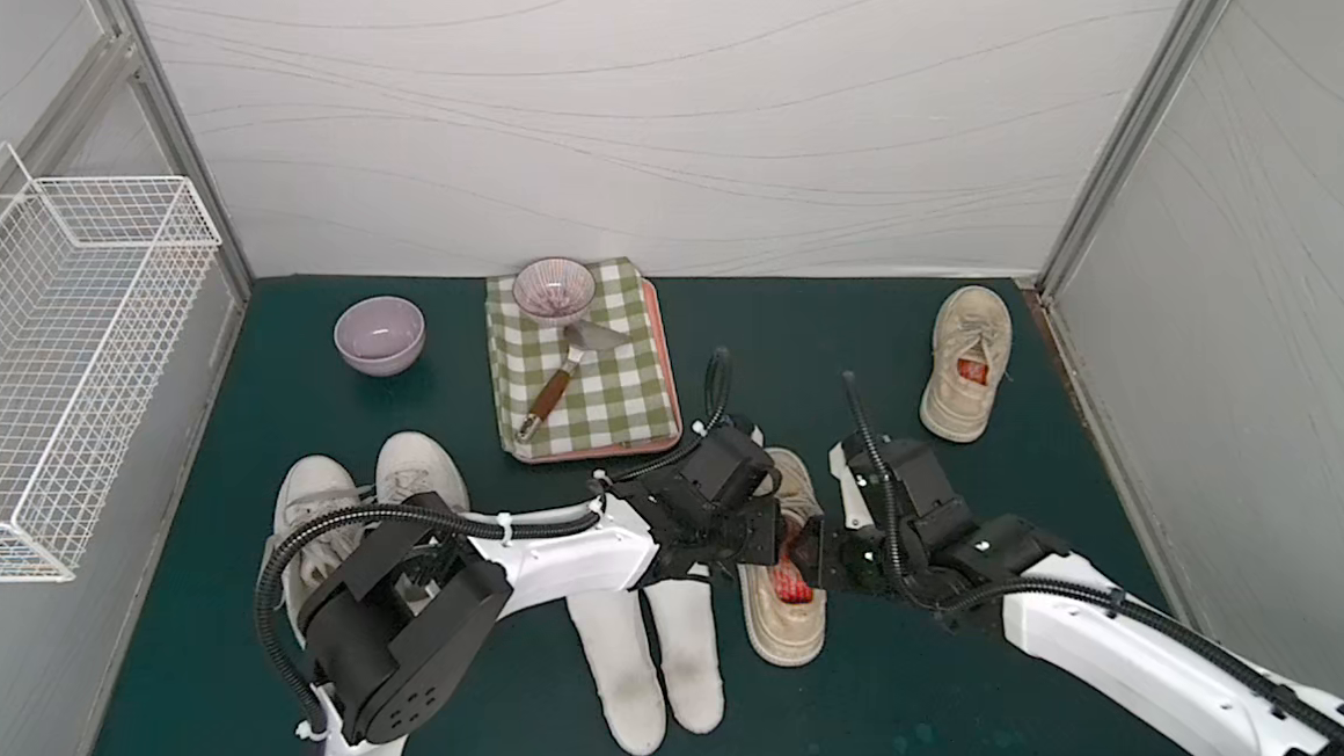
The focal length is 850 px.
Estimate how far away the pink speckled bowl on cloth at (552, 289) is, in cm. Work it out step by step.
Actual span: about 11.9 cm
Opposite edges: (509, 289), (594, 289)
Span in the image = 594 - 509 = 85 px
Distance from the camera = focal length * actual span / span in the image = 850 * 11.9 / 85 = 119.0 cm
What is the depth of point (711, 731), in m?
0.83
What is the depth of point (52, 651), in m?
0.84
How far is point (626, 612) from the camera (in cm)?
90.4
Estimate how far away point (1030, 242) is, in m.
1.21
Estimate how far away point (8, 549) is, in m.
0.56
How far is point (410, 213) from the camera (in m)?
1.17
